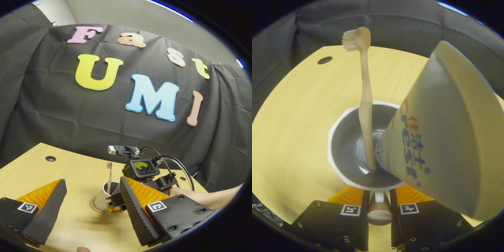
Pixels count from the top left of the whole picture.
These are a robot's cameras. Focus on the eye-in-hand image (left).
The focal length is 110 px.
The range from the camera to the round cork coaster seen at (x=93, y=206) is 0.302 m.
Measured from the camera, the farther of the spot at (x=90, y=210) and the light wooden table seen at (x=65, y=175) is the light wooden table seen at (x=65, y=175).
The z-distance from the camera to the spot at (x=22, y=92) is 0.599 m.
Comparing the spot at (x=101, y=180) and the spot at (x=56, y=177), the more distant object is the spot at (x=101, y=180).
